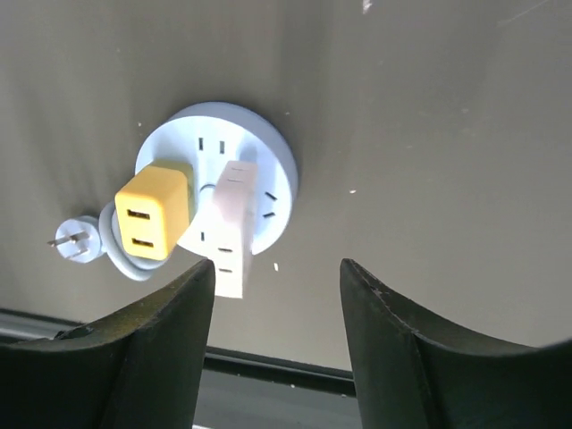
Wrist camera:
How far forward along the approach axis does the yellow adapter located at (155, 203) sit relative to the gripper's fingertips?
Approx. 1.4in.

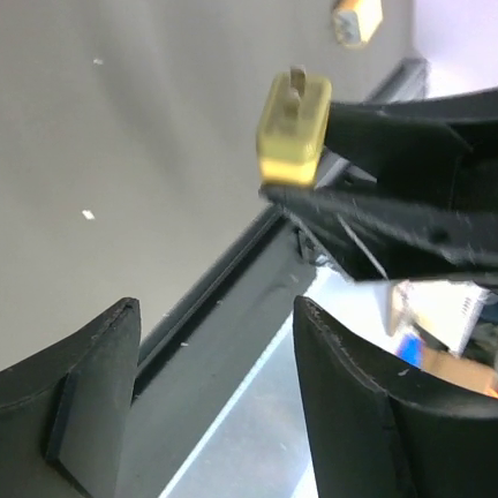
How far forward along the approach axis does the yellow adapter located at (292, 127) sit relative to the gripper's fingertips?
Approx. 3.1in.

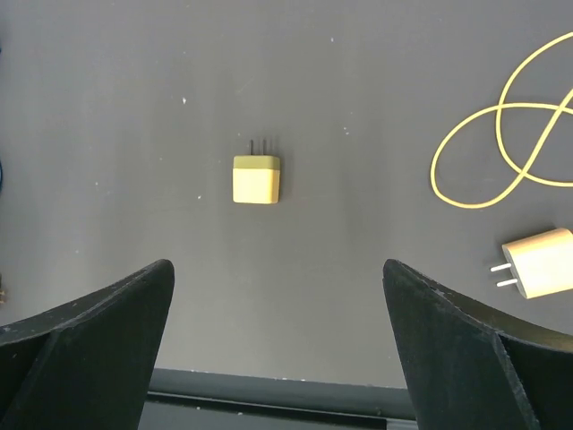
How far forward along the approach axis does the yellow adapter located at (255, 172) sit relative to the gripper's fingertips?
Approx. 6.4in.

